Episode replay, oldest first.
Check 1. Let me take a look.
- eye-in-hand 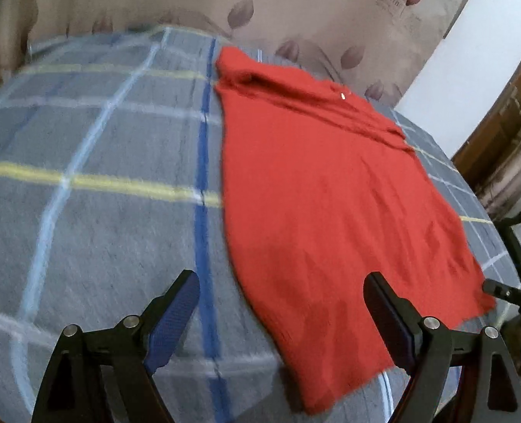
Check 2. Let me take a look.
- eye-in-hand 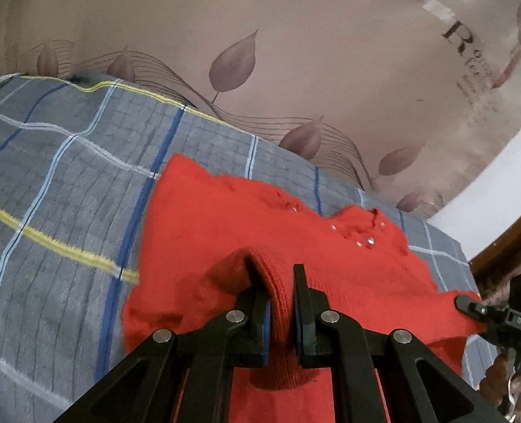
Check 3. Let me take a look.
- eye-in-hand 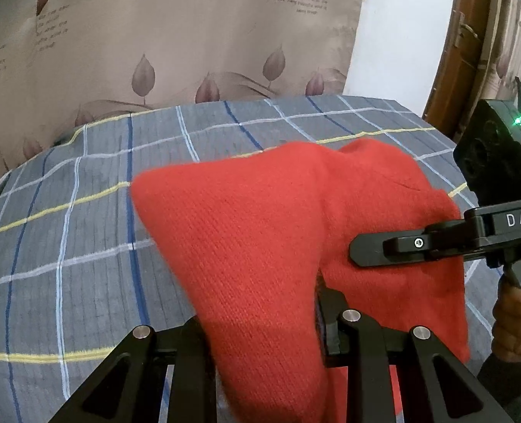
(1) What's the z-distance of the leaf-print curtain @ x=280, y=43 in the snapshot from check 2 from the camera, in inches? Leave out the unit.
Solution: 9.2
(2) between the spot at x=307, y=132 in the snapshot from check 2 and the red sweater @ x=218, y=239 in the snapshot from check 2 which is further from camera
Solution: spot at x=307, y=132 in the snapshot from check 2
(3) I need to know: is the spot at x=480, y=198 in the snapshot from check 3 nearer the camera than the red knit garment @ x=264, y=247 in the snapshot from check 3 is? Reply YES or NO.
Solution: NO.
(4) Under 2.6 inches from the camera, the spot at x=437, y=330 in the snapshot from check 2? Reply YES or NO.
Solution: NO.
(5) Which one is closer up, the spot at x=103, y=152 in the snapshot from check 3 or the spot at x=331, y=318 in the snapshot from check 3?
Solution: spot at x=331, y=318 in the snapshot from check 3
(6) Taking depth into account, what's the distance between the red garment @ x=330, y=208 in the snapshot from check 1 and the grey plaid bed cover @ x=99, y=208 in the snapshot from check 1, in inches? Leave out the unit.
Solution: 7.0
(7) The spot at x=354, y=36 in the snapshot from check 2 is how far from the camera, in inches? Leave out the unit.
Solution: 8.3
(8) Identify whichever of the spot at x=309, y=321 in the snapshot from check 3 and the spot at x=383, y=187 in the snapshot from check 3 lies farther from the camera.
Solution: spot at x=383, y=187 in the snapshot from check 3
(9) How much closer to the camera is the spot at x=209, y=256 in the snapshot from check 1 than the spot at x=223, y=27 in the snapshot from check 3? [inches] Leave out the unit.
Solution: 8.9
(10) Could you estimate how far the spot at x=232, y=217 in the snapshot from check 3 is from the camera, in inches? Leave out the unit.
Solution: 3.3
